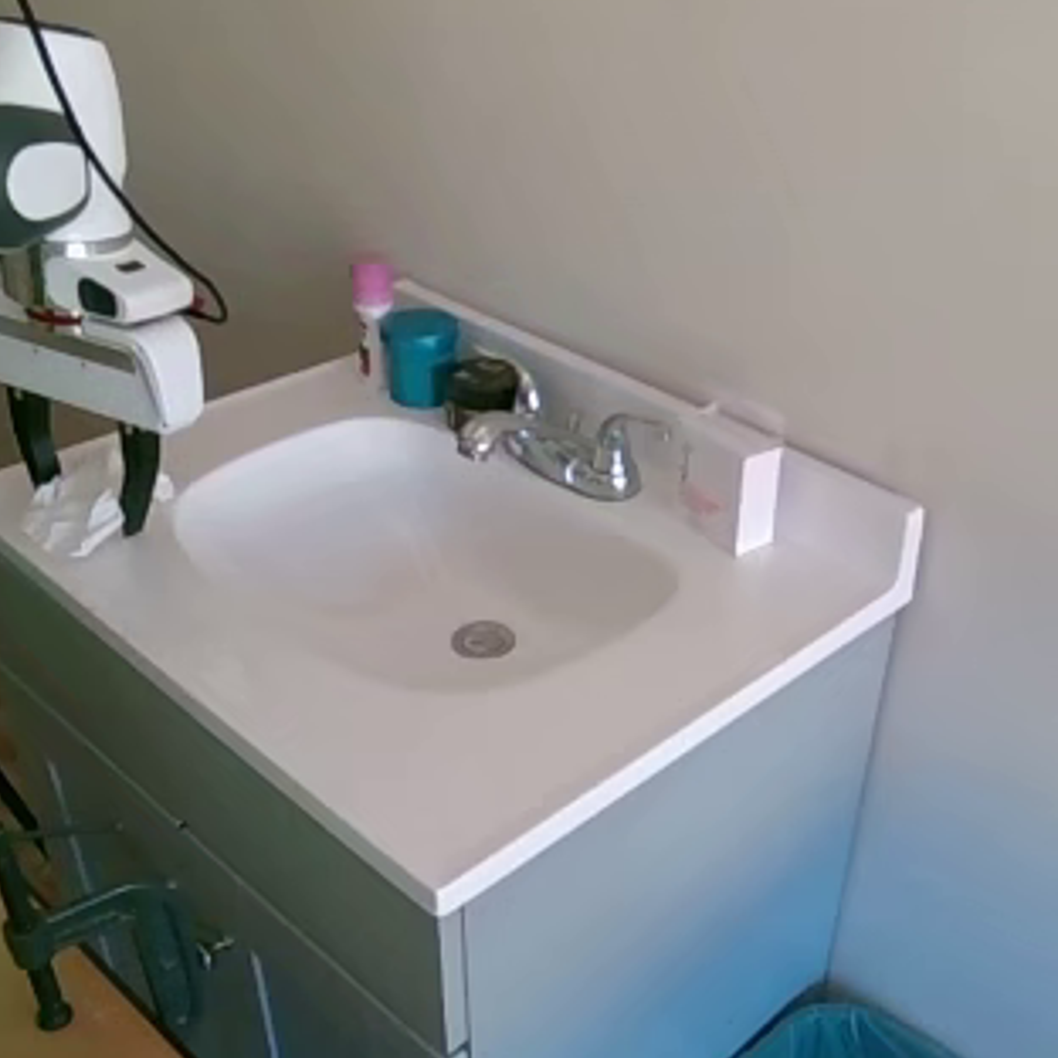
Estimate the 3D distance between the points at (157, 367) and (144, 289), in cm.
5.2
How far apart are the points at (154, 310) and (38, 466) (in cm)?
19.6
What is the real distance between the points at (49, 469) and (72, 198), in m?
0.258
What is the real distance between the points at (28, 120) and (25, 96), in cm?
2.5
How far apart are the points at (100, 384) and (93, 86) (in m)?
0.197
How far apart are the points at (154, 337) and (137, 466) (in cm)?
11.2
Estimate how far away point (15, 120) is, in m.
0.787
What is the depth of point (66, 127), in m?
0.822
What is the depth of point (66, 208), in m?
0.835
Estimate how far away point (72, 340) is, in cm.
94.0
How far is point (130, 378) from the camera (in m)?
0.926
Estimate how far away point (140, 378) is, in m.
0.922
